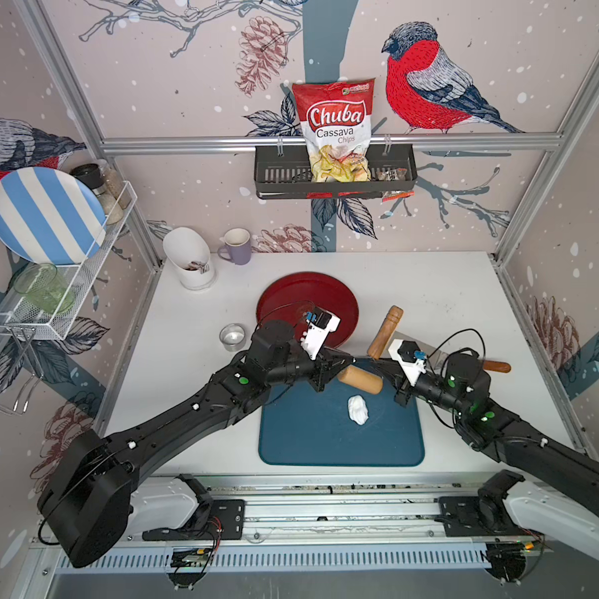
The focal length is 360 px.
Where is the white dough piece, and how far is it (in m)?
(358, 410), 0.873 m
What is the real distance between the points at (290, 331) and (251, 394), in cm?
12.0
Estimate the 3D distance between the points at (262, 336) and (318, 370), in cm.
13.6
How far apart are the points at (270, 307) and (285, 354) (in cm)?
50.3
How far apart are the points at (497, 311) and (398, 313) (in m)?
0.524
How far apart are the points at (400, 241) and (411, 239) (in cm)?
4.1
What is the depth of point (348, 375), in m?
0.736
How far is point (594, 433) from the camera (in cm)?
88.9
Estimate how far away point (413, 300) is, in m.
1.118
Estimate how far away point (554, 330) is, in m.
1.018
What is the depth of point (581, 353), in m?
0.922
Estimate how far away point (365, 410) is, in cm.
87.7
